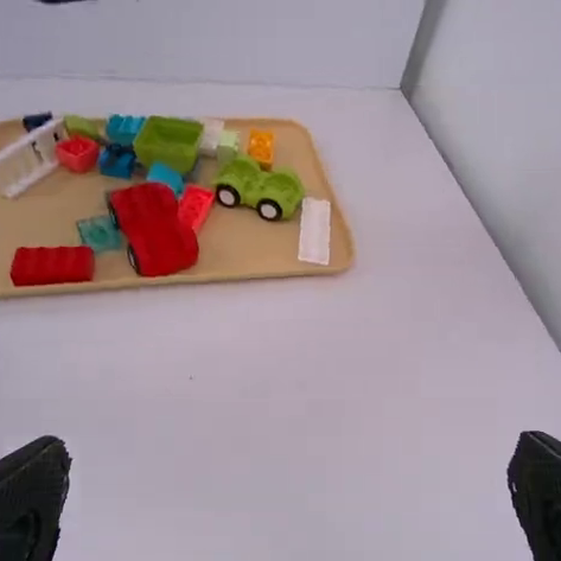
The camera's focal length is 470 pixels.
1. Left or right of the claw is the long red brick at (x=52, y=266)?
Left.
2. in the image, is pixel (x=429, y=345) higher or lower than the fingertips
Higher.
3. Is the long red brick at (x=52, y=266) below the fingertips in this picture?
No.
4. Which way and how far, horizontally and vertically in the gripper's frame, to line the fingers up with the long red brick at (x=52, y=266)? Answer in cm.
20.7 cm to the left, then 8.3 cm down.
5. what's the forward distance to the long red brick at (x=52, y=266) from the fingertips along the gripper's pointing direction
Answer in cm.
Roughly 29.8 cm.
